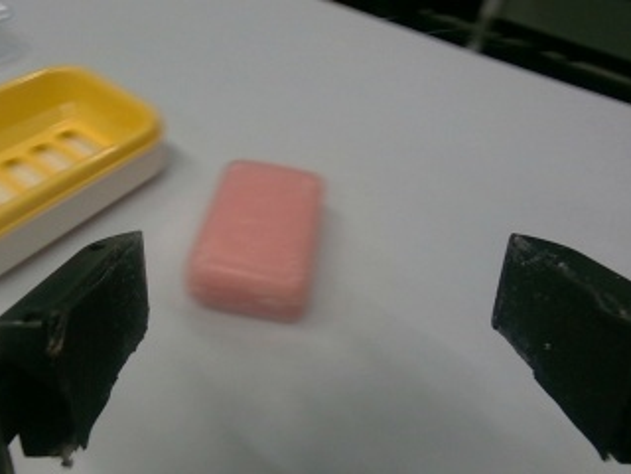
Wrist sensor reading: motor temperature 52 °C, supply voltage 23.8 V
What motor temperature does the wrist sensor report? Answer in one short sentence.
The motor temperature is 52 °C.

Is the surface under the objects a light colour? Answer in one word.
Yes

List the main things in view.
Pink bar, yellow and white dish, black gripper fingers, white table

Measured from the camera, is the pink soap bar near (257,239) farther than the spot at pixel (107,291)? (Y/N)
Y

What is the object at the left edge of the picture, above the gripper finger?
A yellow and white soap dish

